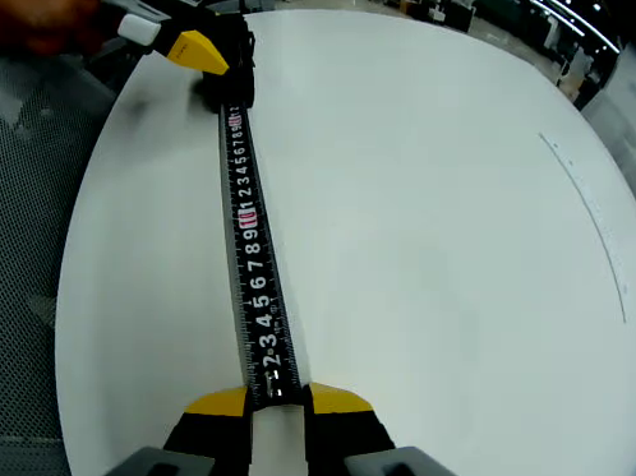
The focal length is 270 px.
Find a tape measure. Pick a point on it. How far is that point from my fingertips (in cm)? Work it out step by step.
Where the fingertips would meet: pixel (288, 382), depth ~ 12.5 cm
Tape measure: pixel (263, 327), depth ~ 12.9 cm
Forward = object depth - fingertip depth = 12.9 - 12.5 = 0.4 cm
Right of the fingertips ~ -1.2 cm
Down from the fingertips ~ -2.9 cm
Total distance = sqrt(forward**2 + right**2 + down**2) = sqrt(0.4**2 + (-1.2)**2 + (-2.9)**2) = 3.2 cm
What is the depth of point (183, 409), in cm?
12.5
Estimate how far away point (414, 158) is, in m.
0.190
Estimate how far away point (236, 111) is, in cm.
20.6
